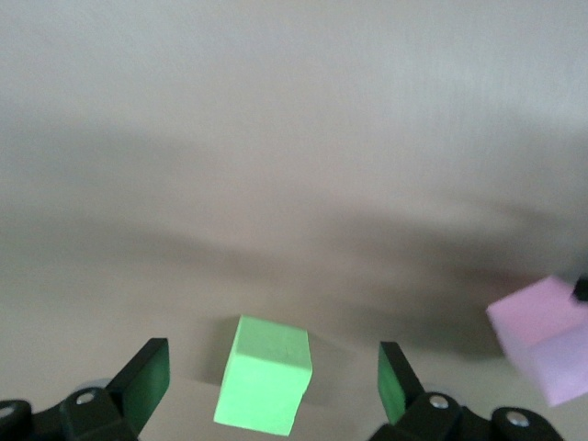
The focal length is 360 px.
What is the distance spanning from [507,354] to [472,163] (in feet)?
0.57

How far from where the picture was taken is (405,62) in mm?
250

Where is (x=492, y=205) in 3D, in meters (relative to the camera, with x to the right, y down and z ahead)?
(0.156, -0.015, 0.281)

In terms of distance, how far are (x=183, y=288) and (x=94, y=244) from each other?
7.8cm

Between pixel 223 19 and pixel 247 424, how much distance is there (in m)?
0.29

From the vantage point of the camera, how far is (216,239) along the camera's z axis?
285 millimetres

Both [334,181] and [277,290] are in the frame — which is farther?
[277,290]

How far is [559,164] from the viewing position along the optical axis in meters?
0.27

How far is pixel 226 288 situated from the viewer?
0.978 feet

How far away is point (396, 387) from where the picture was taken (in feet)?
0.40

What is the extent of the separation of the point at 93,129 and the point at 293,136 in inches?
5.78

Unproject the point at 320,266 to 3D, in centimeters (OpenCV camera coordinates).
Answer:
(1.9, 3.5, 29.4)

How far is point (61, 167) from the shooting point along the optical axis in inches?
10.49

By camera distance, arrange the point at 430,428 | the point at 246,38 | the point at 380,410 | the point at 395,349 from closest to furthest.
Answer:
the point at 430,428 < the point at 395,349 < the point at 246,38 < the point at 380,410

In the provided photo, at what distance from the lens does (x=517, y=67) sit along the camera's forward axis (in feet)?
0.83

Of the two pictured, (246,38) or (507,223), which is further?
(507,223)

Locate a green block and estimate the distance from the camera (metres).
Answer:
(265,375), 0.253 metres

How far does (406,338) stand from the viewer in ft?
1.04
